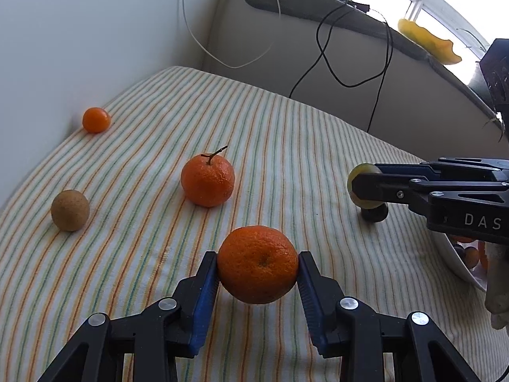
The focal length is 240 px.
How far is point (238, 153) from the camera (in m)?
0.22
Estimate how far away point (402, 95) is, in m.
0.47
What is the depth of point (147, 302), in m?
0.11
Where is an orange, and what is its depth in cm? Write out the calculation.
Position in the image: (257, 261)
Edges: (217, 264), (297, 264)
Apparent size = 297 - 217 = 80 px
Physical size ≈ 3.7 cm
Distance = focal length · physical size / apparent size = 240 · 3.7 / 80 = 11.1 cm
